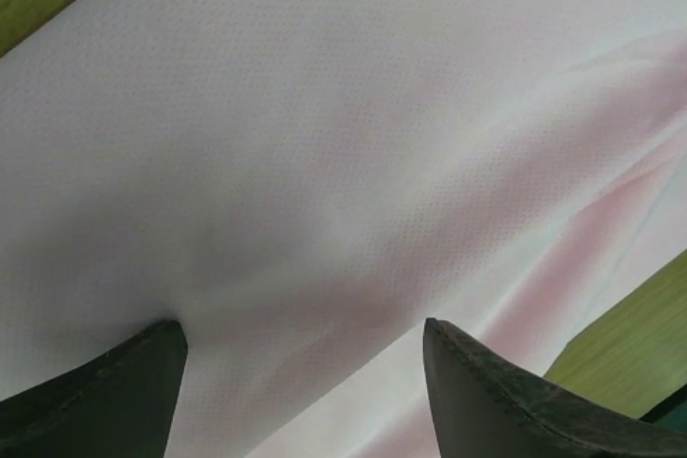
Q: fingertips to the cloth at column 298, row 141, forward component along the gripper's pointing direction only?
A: The cloth at column 298, row 141 is 25 mm ahead.
